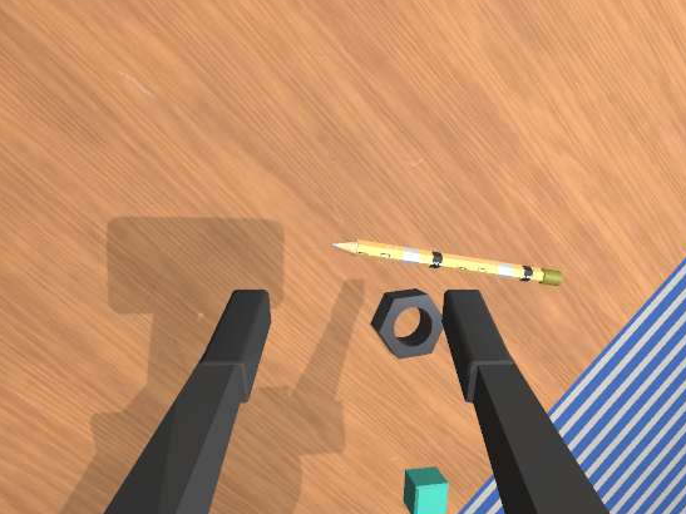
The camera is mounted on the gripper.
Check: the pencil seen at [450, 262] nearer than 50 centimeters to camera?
Yes
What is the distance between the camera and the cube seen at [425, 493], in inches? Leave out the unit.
10.2
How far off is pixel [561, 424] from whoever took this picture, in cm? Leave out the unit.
109.3
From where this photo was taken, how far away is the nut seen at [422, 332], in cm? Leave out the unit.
25.8
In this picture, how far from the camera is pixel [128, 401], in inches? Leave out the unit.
9.3
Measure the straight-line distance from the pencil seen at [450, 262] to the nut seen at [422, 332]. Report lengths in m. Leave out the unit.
0.041
